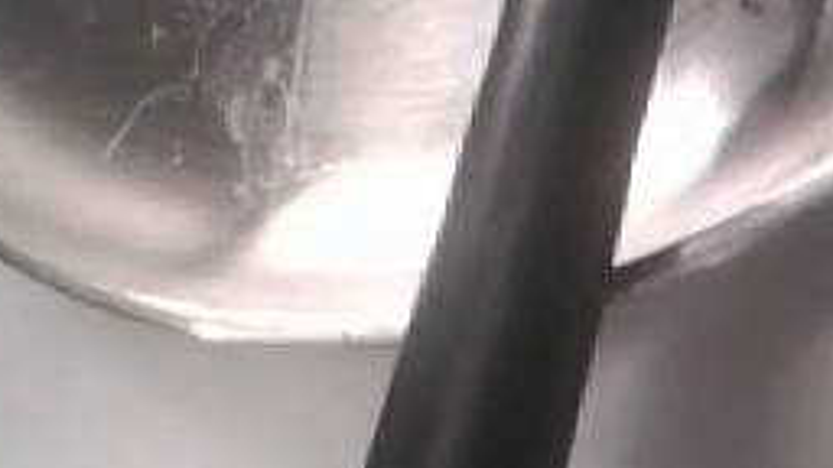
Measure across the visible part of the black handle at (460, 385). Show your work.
True size ≈ 1.6 cm
Edges: (397, 371), (578, 412)
Size in the image = √((578 - 397)² + (412 - 371)²) = 186 px
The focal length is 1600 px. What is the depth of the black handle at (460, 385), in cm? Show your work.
Distance = focal length × true size / size in the image = 1600 × 1.6 / 186 = 13.8 cm
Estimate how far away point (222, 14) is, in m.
0.201
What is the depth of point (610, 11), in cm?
14.1
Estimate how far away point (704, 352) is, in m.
0.169
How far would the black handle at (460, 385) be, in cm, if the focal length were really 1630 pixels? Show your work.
Distance = focal length × true size / size in the image = 1630 × 1.6 / 186 = 14.0 cm
